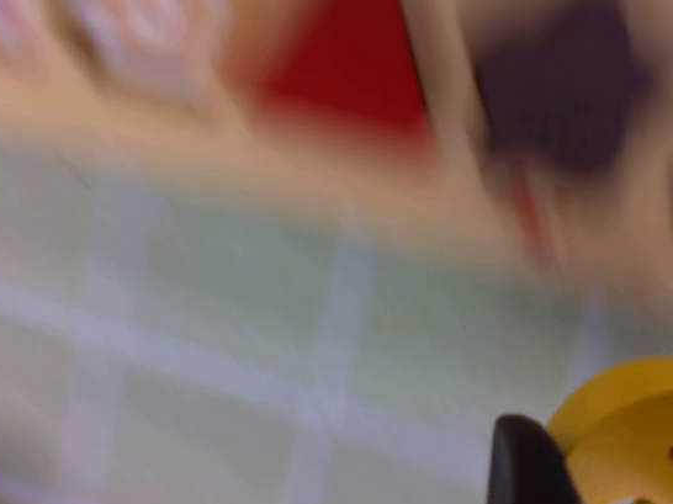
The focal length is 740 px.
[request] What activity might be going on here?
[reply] It looks like someone or something is working with a shape puzzle, perhaps placing pieces into a board.
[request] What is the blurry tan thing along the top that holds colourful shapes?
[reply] It looks like a wooden shape-puzzle board.
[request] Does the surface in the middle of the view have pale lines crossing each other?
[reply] Yes, pale lines cross over the greenish surface.
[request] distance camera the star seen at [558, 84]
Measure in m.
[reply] about 0.149 meters
